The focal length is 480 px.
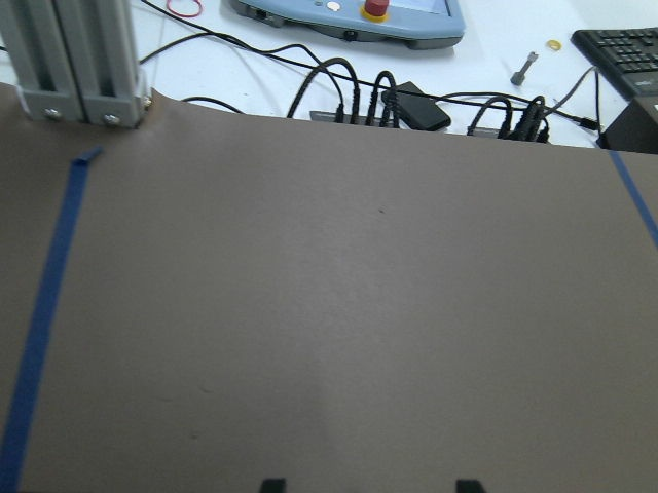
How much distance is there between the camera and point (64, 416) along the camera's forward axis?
0.21 metres

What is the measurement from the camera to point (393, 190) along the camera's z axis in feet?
1.07

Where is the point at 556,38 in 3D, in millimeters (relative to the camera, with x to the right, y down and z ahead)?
(333, -304, 698)

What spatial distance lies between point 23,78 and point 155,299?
0.15 m

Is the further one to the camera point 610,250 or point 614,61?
point 614,61

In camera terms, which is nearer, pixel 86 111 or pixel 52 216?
pixel 52 216

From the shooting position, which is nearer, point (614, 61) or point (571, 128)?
point (571, 128)

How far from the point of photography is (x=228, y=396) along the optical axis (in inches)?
8.99

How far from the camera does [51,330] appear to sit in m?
0.23

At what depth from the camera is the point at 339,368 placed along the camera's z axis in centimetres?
24.8

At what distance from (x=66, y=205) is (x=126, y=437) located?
13.3 cm

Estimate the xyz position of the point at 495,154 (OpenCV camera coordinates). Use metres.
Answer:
(0.127, -0.070, 0.368)

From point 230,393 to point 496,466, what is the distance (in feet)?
0.45

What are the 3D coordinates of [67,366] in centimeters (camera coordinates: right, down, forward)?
(-12.2, 5.6, 22.0)

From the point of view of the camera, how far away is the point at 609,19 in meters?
0.77

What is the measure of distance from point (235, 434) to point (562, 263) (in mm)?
237

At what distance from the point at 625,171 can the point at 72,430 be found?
425 mm

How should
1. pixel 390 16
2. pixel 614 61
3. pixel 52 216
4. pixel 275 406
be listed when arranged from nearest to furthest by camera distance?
1. pixel 275 406
2. pixel 52 216
3. pixel 390 16
4. pixel 614 61

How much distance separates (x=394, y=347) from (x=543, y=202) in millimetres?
174

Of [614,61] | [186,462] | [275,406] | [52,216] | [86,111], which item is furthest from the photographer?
[614,61]

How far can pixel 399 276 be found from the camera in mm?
287

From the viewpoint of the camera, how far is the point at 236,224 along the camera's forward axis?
282 mm

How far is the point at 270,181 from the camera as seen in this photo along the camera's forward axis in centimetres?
30.5
